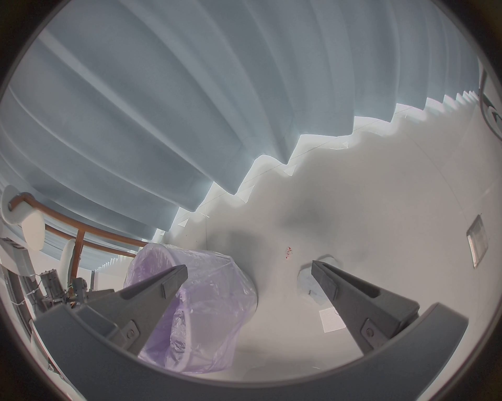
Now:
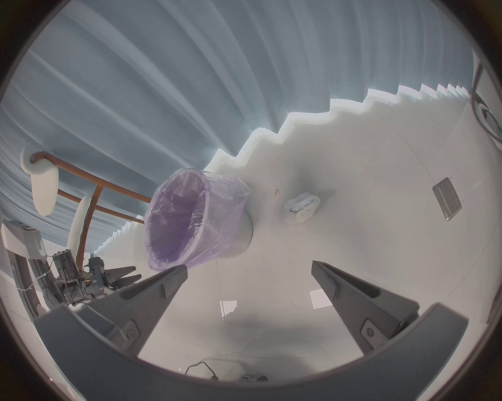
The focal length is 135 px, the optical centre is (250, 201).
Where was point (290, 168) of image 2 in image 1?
[306, 216]
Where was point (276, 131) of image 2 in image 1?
[285, 162]
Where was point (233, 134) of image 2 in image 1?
[230, 167]
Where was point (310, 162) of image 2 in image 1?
[333, 208]
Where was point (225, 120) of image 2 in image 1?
[217, 151]
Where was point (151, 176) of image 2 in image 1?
[135, 216]
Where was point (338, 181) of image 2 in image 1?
[372, 239]
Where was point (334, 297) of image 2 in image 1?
on the gripper
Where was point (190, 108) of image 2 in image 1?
[166, 140]
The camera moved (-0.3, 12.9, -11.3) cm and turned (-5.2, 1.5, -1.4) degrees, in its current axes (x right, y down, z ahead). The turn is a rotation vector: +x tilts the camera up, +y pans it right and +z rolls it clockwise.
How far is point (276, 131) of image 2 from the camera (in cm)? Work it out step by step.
Same point in image 1: (285, 162)
Lens distortion: too large to triangulate
Estimated depth ≈ 51.2 cm
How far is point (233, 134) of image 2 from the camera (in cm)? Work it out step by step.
Same point in image 1: (230, 167)
Lens distortion: too large to triangulate
Estimated depth ≈ 51.1 cm
